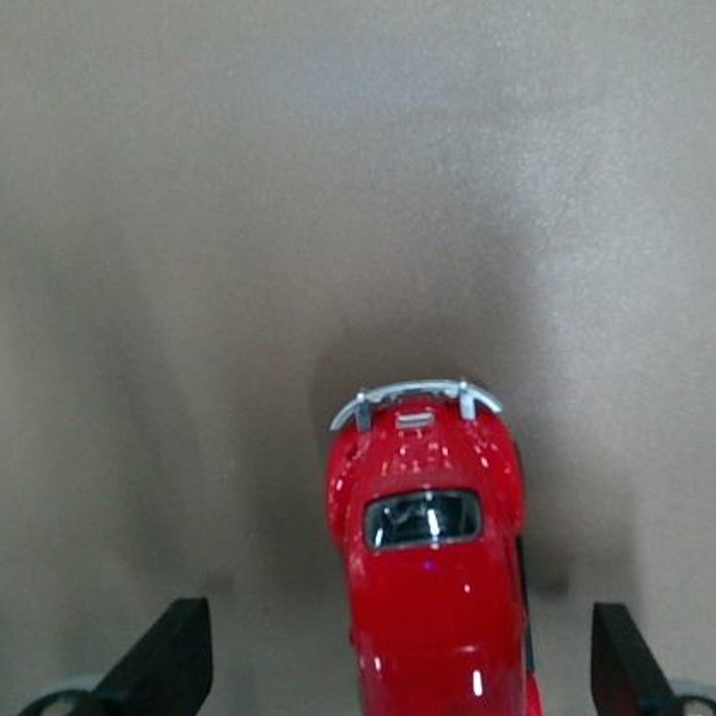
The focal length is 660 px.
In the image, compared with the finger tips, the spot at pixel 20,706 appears lower.
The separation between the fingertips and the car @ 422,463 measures 2 inches.
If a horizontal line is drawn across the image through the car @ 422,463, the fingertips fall below it.
